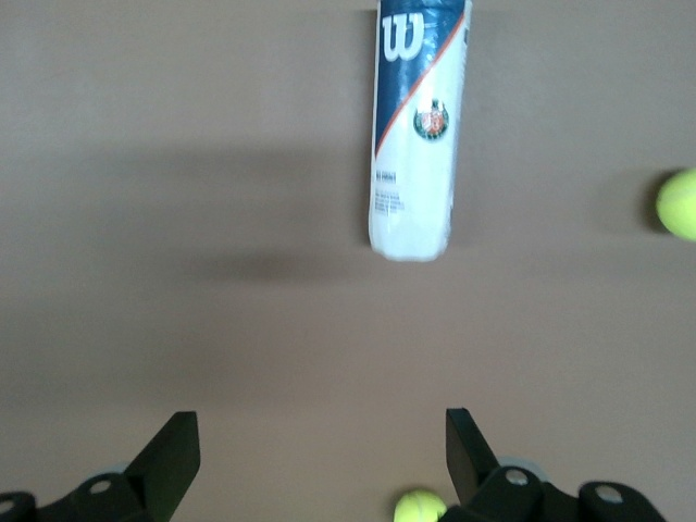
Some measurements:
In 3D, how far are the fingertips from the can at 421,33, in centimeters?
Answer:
26.6 cm from the fingertips.
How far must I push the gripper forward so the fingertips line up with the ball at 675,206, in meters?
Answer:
It's 0.221 m.
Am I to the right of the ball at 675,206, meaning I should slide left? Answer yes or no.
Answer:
no
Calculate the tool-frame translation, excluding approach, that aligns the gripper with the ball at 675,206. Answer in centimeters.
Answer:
It's 30.6 cm to the right and 8.6 cm up in the gripper's frame.
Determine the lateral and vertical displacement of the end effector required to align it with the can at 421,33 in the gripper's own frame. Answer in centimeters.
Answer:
To center the can at 421,33 on the tool axis, the gripper moves 6.2 cm to the right and 20.6 cm up.
